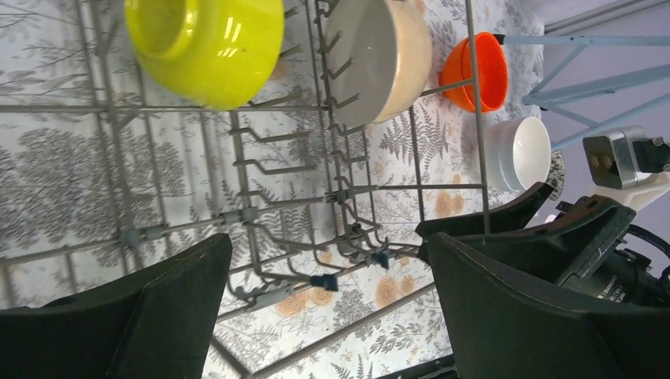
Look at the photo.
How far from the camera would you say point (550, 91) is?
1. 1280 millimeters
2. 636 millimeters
2
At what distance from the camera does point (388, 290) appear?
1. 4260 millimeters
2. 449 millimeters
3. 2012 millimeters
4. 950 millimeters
2
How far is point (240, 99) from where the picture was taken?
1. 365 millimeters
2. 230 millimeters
2
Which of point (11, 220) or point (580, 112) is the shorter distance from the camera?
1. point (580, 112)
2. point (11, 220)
2
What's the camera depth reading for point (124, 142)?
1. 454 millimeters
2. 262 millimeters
2
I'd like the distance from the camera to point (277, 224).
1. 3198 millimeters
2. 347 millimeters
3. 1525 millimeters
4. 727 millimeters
2
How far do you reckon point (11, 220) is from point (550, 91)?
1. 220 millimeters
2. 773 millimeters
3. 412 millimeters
2
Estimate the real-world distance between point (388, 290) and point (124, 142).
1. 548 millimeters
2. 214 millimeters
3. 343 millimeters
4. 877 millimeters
3
